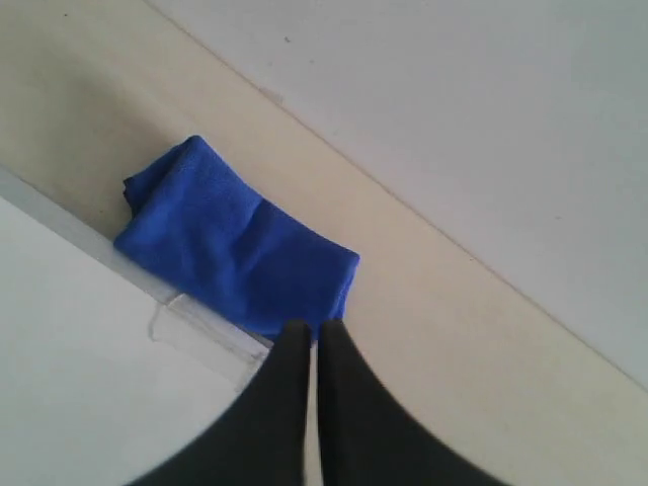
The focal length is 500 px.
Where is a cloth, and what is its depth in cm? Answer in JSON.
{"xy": [238, 248], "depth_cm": 32.0}
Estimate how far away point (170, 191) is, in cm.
30.4
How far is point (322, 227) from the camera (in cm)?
38.4
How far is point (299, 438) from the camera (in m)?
0.070
